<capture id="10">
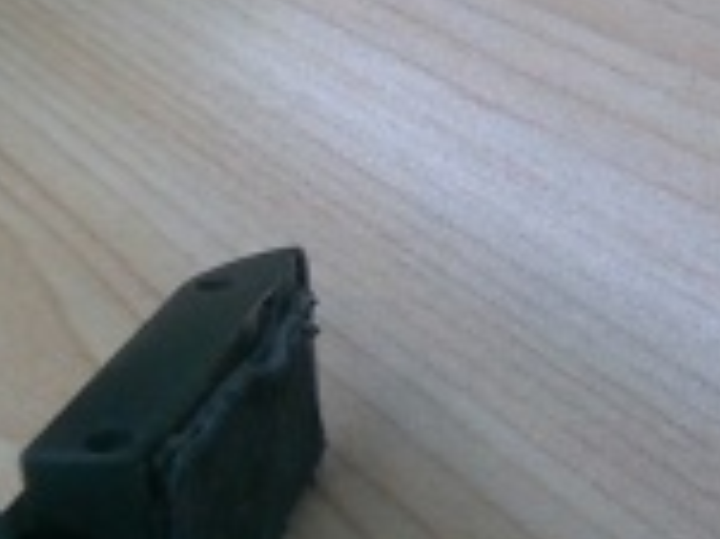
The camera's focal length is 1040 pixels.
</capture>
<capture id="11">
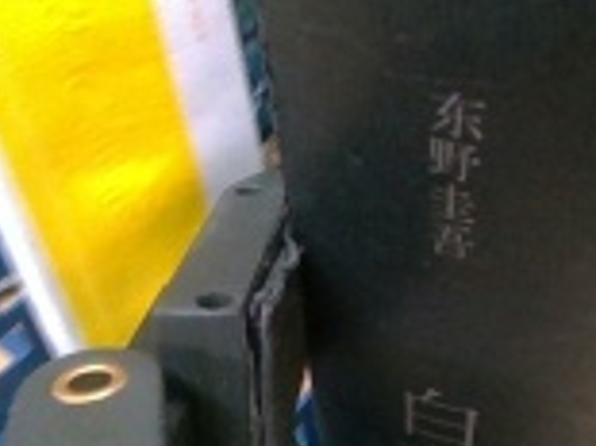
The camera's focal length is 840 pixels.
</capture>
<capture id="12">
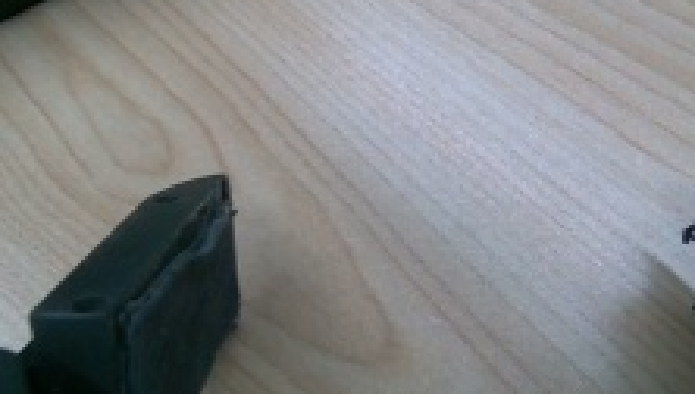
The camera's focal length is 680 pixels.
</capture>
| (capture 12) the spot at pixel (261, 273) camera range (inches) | 4.3 |
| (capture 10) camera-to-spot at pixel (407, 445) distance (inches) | 4.2 |
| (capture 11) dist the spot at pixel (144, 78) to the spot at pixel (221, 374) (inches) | 4.3 |
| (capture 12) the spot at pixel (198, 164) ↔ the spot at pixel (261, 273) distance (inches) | 0.9 |
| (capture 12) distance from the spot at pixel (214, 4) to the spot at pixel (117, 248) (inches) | 3.0 |
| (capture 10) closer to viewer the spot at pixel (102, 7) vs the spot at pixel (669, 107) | spot at pixel (669, 107) |
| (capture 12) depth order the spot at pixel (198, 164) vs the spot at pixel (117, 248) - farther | spot at pixel (198, 164) |
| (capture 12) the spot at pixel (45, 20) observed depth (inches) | 5.4 |
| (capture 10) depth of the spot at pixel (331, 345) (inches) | 4.5 |
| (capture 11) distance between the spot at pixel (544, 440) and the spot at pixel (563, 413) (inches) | 0.2 |
